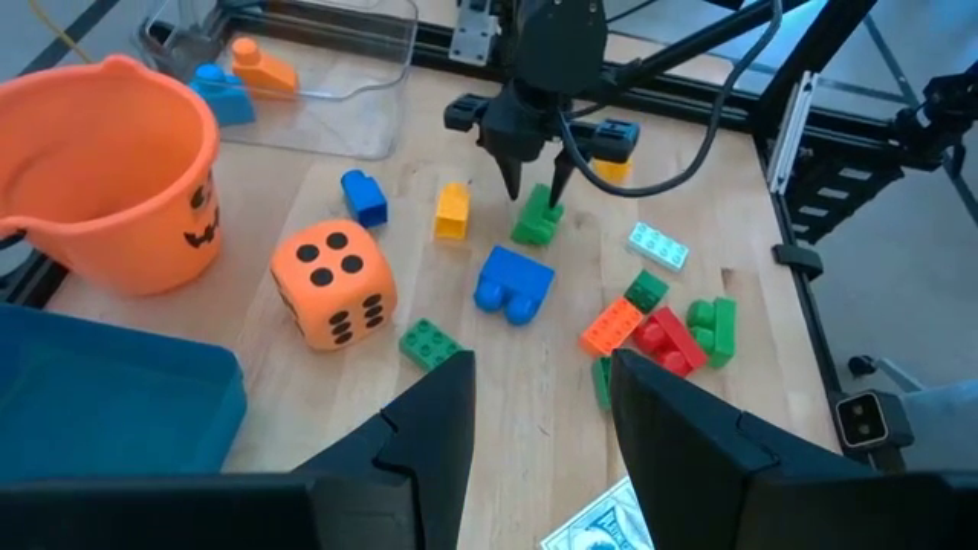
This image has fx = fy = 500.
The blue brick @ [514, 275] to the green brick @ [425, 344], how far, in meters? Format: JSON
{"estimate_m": 0.105}
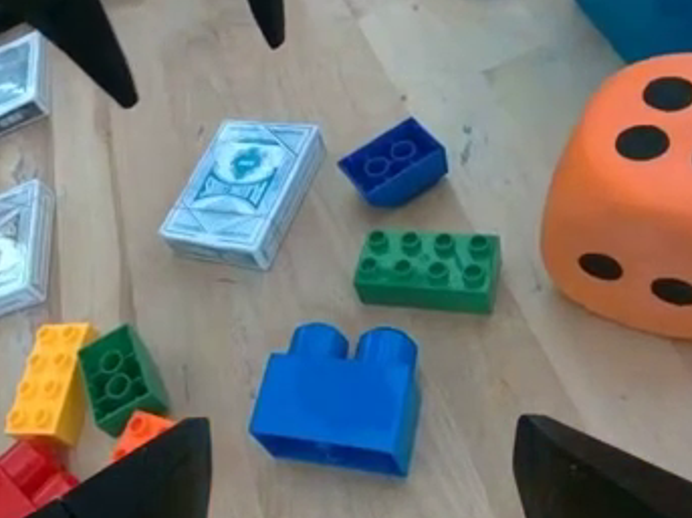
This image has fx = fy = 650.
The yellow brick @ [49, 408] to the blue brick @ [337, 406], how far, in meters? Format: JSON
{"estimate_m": 0.155}
